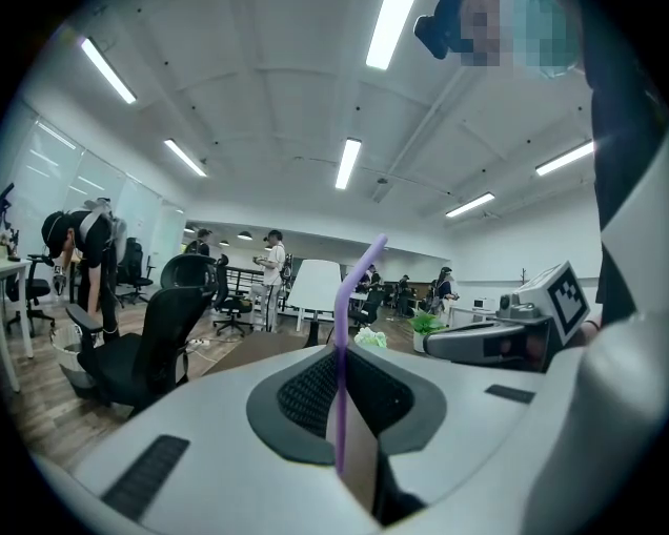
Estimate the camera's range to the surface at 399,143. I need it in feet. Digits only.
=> 7.8
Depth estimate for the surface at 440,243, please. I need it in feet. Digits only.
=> 14.1
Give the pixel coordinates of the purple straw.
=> 341,314
